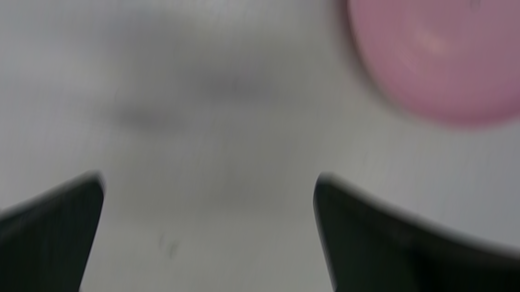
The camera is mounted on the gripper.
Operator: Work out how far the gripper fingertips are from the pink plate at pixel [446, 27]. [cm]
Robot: About 20.0 centimetres
